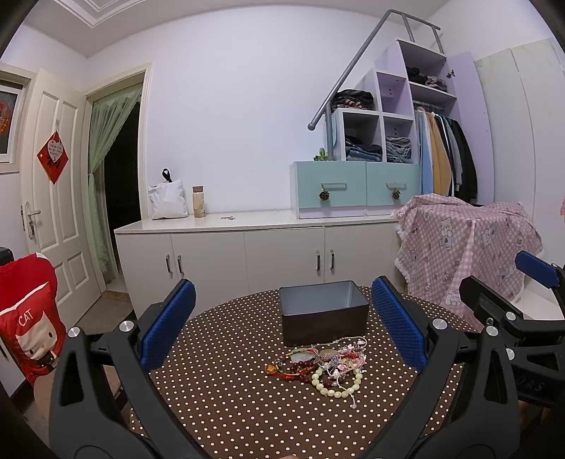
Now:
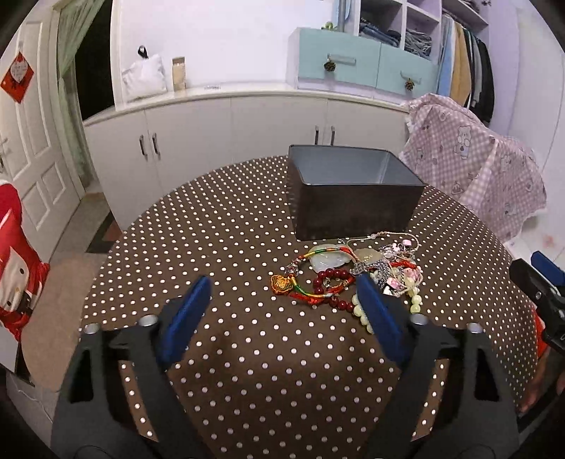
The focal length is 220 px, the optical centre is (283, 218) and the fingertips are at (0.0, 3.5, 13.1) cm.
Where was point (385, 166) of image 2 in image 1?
[350, 292]
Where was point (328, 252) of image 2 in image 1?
[301, 352]
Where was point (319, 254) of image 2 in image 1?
[295, 354]
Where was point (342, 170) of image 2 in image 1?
[319, 300]
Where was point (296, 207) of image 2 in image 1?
[282, 327]
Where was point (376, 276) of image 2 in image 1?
[329, 364]
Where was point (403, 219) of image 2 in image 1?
[362, 327]
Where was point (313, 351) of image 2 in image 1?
[286, 403]
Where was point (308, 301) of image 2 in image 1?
[285, 377]
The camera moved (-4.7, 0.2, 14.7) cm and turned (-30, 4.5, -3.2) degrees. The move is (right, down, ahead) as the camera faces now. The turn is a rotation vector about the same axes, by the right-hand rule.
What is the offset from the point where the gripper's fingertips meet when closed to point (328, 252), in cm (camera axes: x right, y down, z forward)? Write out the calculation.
Match in image 1: (301, 352)
Lens distortion: noticeable, but triangulation still works here
Corrected for the turn = (301, 352) rotated by (30, -4.5, 3.2) degrees = (279, 223)
Shift in x = 279 − 328 = -49 px
Pixels from centre = 279 − 283 = -4 px
Depth = (focal length × move right − pixels from centre × move ahead) ÷ shift = (220 × (-4.7) − (-4) × 14.7) ÷ (-49) = (-1034 − (-58.8)) ÷ (-49) = -975.2 ÷ (-49) = 19.9 cm
Right of the camera = (x − centre x) × depth ÷ focal length = (328 − 283) × 19.9 ÷ 220 = 4.1 cm
Down from the camera = (y − centre y) × depth ÷ focal length = (252 − 218) × 19.9 ÷ 220 = 3.1 cm
From the fingertips = (right, down, depth) − fingertips = (4.1, 3.1, 19.9) − (0.0, 3.5, 13.1) = (4.1, -0.4, 6.8) cm
Between the fingers? no
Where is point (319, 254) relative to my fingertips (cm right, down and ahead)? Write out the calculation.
Match in image 1: (295, 354)
Lens distortion: noticeable, but triangulation still works here
Corrected for the turn = (295, 354) rotated by (30, -4.5, 3.2) degrees = (273, 225)
Shift in x = 273 − 319 = -46 px
Pixels from centre = 273 − 283 = -10 px
Depth = (focal length × move right − pixels from centre × move ahead) ÷ shift = (220 × (-4.7) − (-10) × 14.7) ÷ (-46) = (-1034 − (-147)) ÷ (-46) = -887 ÷ (-46) = 19.3 cm
Right of the camera = (x − centre x) × depth ÷ focal length = (319 − 283) × 19.3 ÷ 220 = 3.2 cm
Down from the camera = (y − centre y) × depth ÷ focal length = (254 − 218) × 19.3 ÷ 220 = 3.2 cm
From the fingertips = (right, down, depth) − fingertips = (3.2, 3.2, 19.3) − (0.0, 3.5, 13.1) = (3.2, -0.3, 6.2) cm
Between the fingers? no
